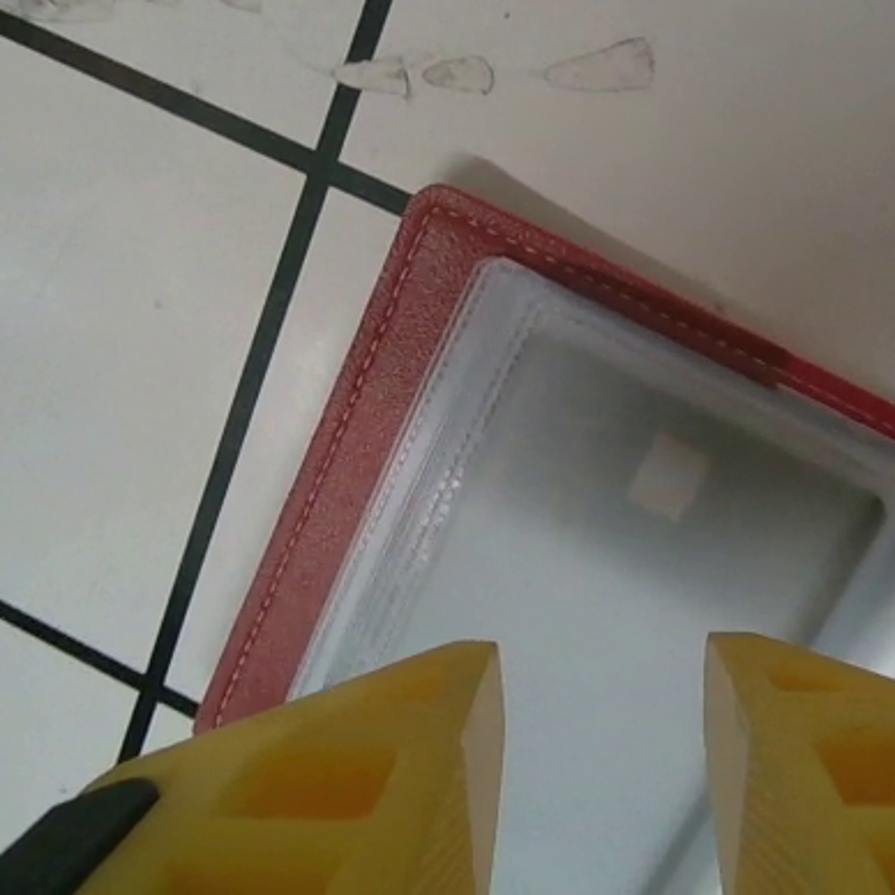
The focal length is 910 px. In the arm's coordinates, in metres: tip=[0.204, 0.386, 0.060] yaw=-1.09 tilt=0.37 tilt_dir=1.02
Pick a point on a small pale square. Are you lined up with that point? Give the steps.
Small pale square: at (665, 474)
Going straight down, the gripper lands at: (654, 545)
Error right in the picture ≈ 0.001 m
Error up in the picture ≈ 0.011 m
Picture right, in the arm's axes = (cos(yaw), sin(yaw)) = (cos(-1.09), sin(-1.09)) = (0.462, -0.887)
Picture up, in the arm's axes = (-sin(yaw), cos(yaw)) = (0.887, 0.462)
Move = error right · picture right + error up · picture up = 0.001 · (0.462, -0.887) + 0.011 · (0.887, 0.462) = (0.010, 0.004) m
New position = tip + move = (0.204, 0.386) + (0.010, 0.004) = (0.214, 0.390) m
Distance to move = √(0.010² + 0.004²) = 0.011 m
Lined up (within 0.02 m)? 0.011 < 0.02, so yes
